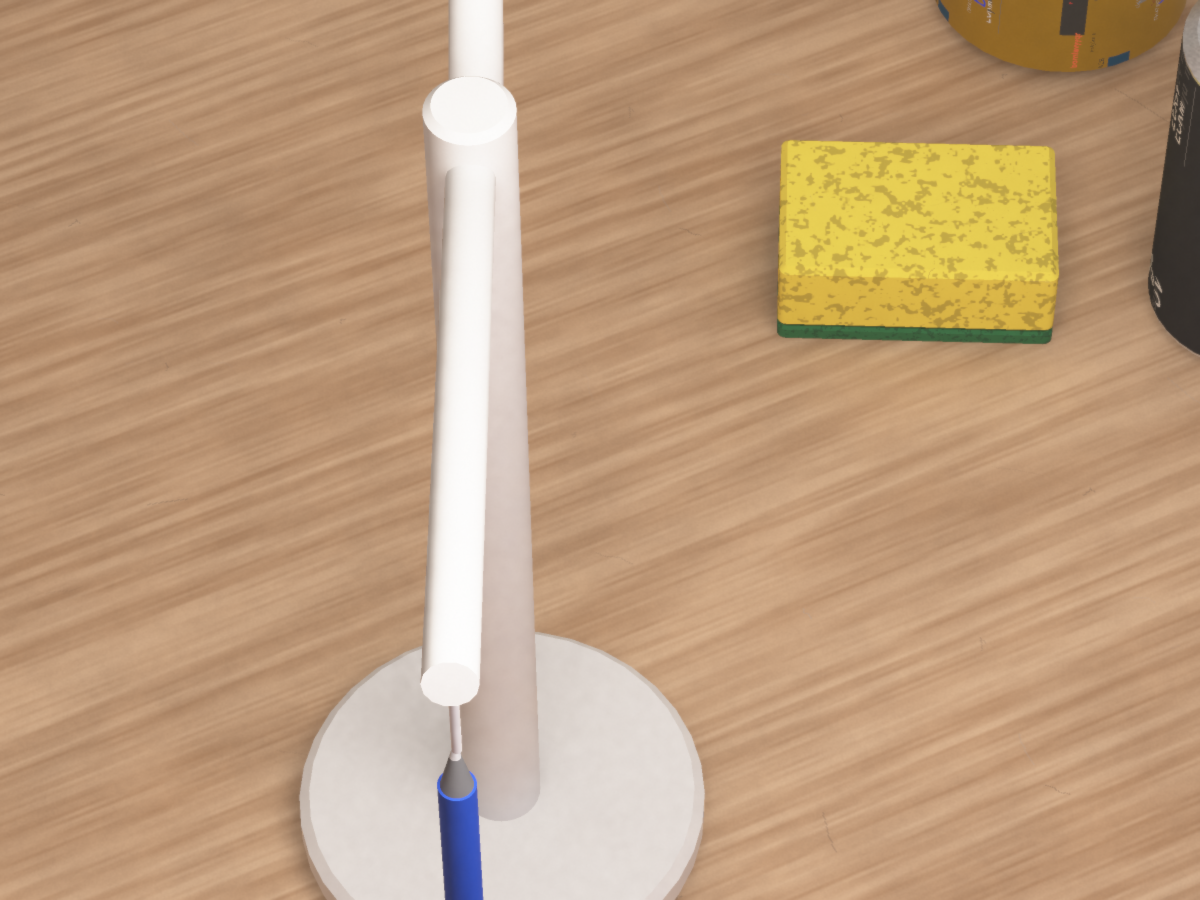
Q: Checking: how far is the sponge @ [917, 242] from the spot at [621, 840] (m)?
A: 0.23 m
Q: What's the z-distance of the sponge @ [917, 242] from the camera (m)?
A: 1.36 m
Q: How far back from the lens is the spot at [548, 863] (m)?
A: 1.24 m
Q: Can you measure the spot at [851, 717] to the spot at [986, 252] (m)?
A: 0.16 m
Q: Can you tell how far the spot at [990, 220] is from the camera (m)?
A: 1.36 m
Q: Camera-to-spot at [958, 267] range (m)?
A: 1.35 m
Q: What's the range from the camera to the spot at [644, 381] (m)?
A: 1.37 m
Q: Is the spot at [621, 840] at less than 0.66 m from the camera? True or false?
A: False
